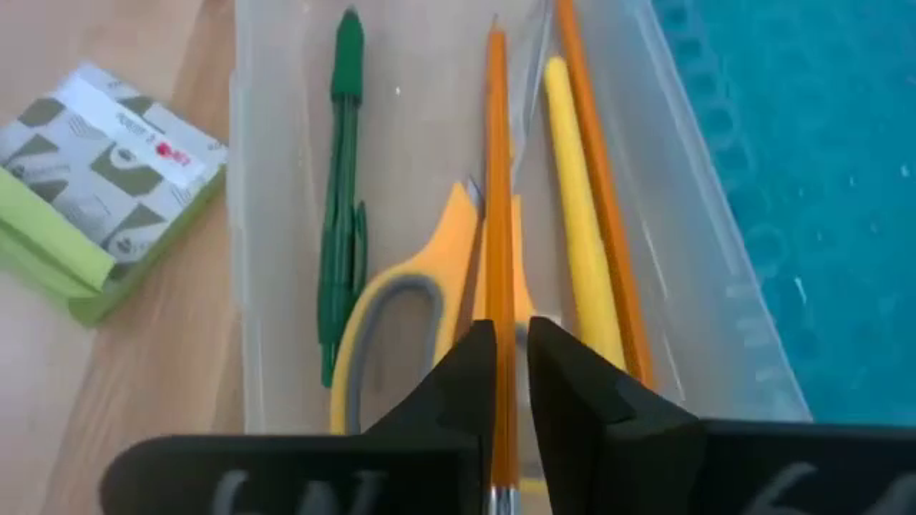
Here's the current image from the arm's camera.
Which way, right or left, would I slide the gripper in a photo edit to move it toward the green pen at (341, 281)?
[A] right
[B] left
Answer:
[B]
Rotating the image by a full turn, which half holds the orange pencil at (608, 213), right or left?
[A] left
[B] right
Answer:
[B]
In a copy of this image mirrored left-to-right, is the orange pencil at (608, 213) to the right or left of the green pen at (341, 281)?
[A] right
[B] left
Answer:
[B]
